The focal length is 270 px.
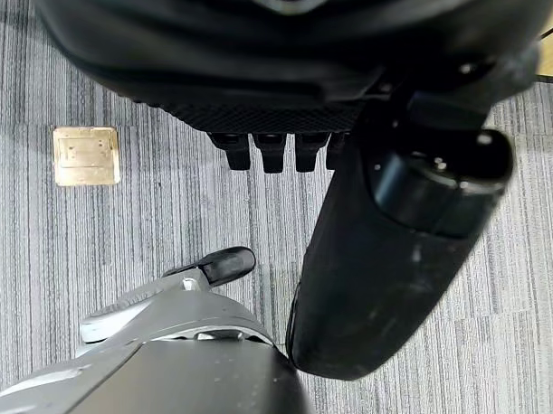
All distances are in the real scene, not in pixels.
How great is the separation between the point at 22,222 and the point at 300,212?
554 millimetres

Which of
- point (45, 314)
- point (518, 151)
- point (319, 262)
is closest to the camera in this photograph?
point (319, 262)

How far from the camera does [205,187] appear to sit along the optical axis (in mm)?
609

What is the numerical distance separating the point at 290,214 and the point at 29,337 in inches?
22.27

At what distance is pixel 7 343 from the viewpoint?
544mm

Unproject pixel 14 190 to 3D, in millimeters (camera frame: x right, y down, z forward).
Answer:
(-512, -32, 568)

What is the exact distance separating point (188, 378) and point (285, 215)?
547 millimetres

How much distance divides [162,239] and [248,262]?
0.604 feet

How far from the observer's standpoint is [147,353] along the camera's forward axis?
0.096m

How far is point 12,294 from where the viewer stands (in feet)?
1.815

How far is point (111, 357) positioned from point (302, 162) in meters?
0.120

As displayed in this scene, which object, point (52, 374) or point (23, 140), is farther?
point (23, 140)

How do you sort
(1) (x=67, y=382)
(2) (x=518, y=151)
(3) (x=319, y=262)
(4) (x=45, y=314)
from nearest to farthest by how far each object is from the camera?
(3) (x=319, y=262)
(1) (x=67, y=382)
(4) (x=45, y=314)
(2) (x=518, y=151)

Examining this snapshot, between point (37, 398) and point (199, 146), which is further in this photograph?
point (199, 146)

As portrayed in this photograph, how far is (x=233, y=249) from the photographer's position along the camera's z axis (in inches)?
23.52

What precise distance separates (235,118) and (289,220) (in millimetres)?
555

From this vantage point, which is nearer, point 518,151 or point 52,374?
point 52,374

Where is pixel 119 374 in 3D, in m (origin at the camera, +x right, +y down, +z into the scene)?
(-0.047, 0.050, 0.083)

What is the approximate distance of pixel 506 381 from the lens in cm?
66.1

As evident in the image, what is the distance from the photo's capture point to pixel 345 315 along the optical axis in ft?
0.194

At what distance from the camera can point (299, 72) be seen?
48 millimetres

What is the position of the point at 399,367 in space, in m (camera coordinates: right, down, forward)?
(0.293, 0.383, 0.630)

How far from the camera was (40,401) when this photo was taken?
7.5 centimetres
